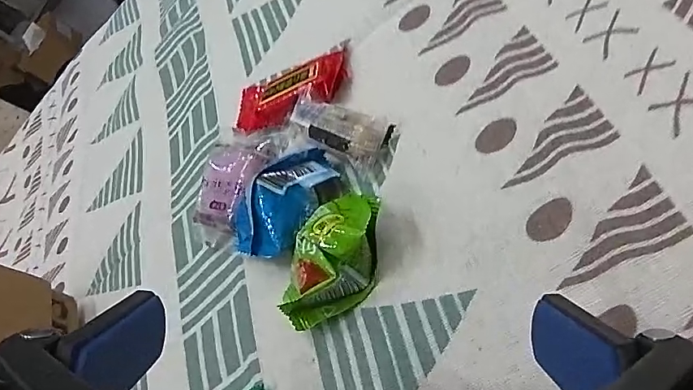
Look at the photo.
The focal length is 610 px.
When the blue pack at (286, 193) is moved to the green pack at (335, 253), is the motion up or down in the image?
down
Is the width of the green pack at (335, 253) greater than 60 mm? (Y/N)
N
